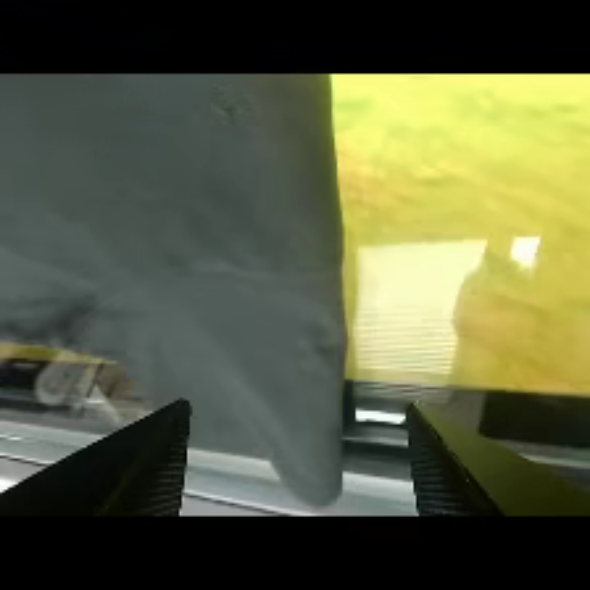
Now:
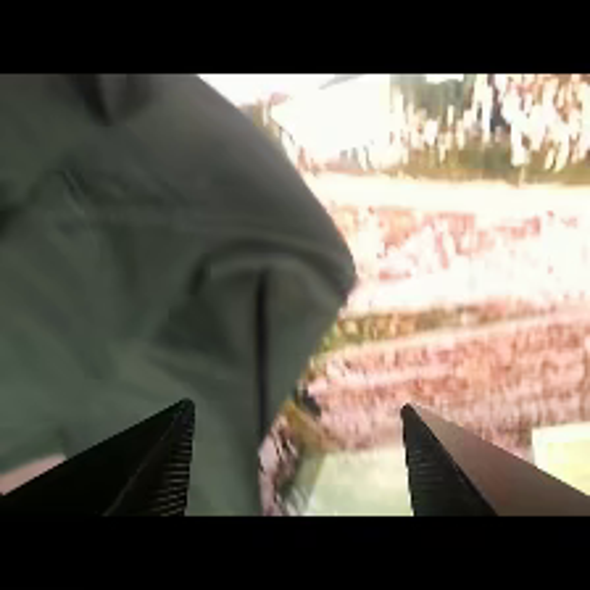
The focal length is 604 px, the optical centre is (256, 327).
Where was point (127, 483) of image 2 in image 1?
on the gripper
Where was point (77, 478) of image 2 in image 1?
on the gripper
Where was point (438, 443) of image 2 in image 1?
on the gripper
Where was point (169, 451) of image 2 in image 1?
on the gripper
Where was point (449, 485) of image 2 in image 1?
on the gripper
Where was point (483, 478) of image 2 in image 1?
on the gripper
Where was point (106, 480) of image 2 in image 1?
on the gripper
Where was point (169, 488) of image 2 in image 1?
on the gripper
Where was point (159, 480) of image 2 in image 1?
on the gripper
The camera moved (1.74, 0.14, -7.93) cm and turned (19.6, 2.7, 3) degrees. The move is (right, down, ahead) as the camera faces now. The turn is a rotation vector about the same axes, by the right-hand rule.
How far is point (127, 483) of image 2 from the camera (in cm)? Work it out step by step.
Same point in image 1: it moves with the camera, so can't triangulate
Estimated depth ≈ 12.2 cm
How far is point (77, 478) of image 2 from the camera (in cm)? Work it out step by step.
Same point in image 1: it moves with the camera, so can't triangulate
Estimated depth ≈ 11.6 cm
